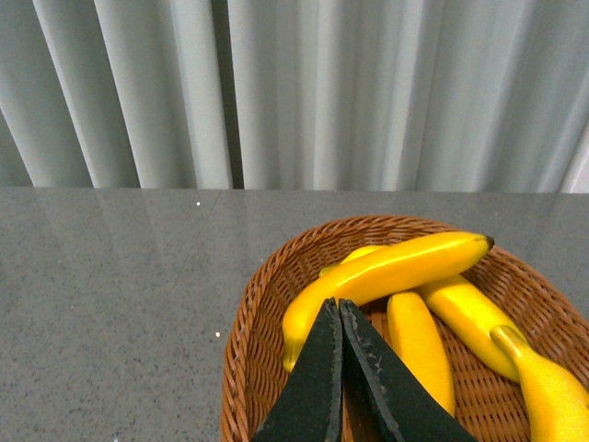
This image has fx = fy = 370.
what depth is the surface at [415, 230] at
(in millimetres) The camera sees the surface at [415, 230] at a depth of 385 millimetres.
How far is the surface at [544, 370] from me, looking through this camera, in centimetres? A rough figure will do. The surface at [544, 370] appears at a camera distance of 24 centimetres.
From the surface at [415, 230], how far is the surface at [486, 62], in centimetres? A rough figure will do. The segment joining the surface at [415, 230] and the surface at [486, 62] has a length of 30 centimetres.
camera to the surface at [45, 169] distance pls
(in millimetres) From where the picture was taken, the surface at [45, 169] is about 608 millimetres away.
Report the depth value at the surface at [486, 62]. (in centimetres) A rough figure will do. In camera coordinates, the surface at [486, 62] has a depth of 51 centimetres.
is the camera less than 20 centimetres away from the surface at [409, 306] No.
